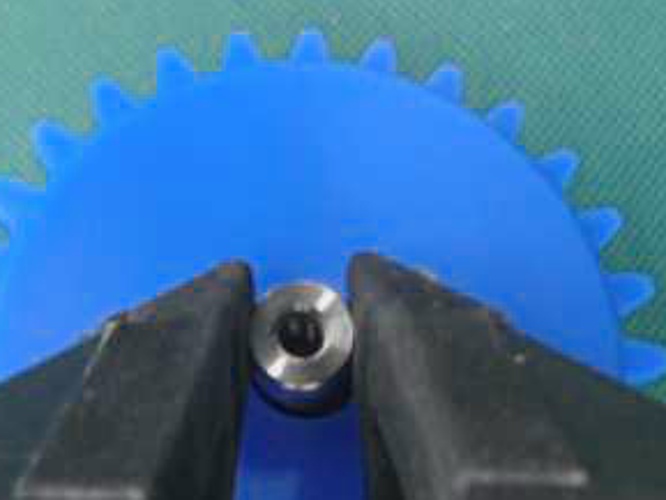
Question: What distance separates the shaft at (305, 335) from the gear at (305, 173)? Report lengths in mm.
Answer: 20

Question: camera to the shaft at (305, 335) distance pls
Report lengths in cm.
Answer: 16.9

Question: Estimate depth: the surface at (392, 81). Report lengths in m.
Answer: 0.181

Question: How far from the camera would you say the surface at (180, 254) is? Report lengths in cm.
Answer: 17.1

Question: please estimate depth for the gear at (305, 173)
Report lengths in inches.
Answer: 6.9

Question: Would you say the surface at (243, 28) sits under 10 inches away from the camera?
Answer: Yes

